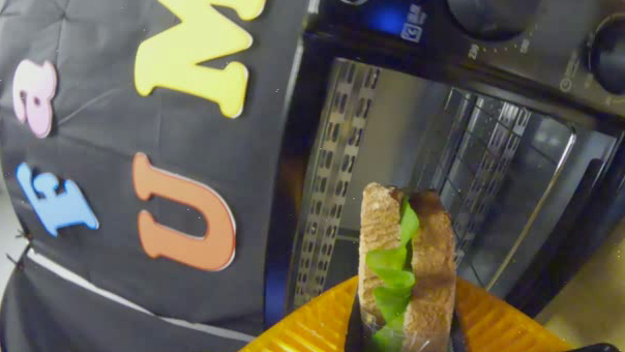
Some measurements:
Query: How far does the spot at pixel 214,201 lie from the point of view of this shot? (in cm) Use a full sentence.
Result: Relative to the camera, the spot at pixel 214,201 sits at a depth of 74.9 centimetres.
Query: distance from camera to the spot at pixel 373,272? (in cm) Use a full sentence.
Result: Measured from the camera, the spot at pixel 373,272 is 10.6 centimetres away.
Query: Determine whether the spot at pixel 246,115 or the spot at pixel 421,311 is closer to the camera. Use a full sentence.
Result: Between the spot at pixel 246,115 and the spot at pixel 421,311, the one that comes first in depth is the spot at pixel 421,311.
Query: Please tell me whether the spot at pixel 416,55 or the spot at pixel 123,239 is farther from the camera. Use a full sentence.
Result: Of the pair the spot at pixel 416,55 and the spot at pixel 123,239, the one farther out is the spot at pixel 123,239.
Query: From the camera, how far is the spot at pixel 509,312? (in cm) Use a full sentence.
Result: The spot at pixel 509,312 is at a depth of 8.9 centimetres.
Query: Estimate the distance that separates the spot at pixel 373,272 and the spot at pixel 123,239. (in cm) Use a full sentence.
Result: The straight-line distance between the spot at pixel 373,272 and the spot at pixel 123,239 is 97.4 centimetres.
